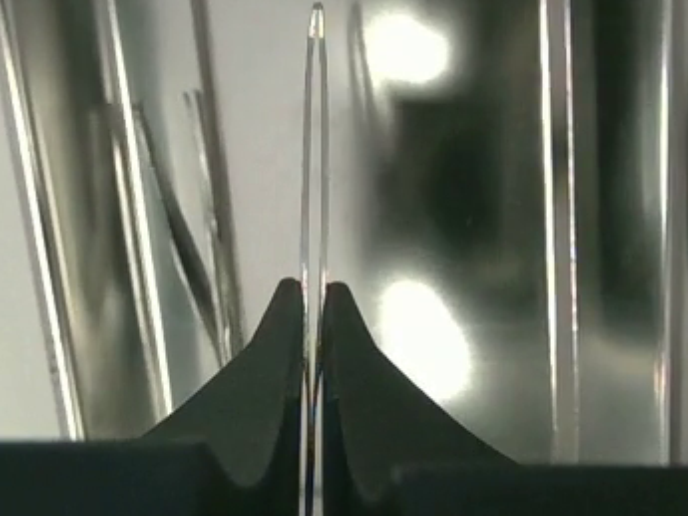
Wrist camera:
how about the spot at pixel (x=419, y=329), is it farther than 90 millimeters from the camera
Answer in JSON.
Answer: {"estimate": true}
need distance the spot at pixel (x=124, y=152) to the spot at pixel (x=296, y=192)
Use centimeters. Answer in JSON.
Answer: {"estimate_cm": 4.9}
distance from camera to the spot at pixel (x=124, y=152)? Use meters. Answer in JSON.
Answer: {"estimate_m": 0.213}
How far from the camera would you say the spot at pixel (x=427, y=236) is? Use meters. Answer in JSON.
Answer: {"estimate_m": 0.209}
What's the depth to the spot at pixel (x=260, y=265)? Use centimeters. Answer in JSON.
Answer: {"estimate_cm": 21.8}
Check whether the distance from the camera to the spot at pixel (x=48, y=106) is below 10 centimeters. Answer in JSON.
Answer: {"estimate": false}
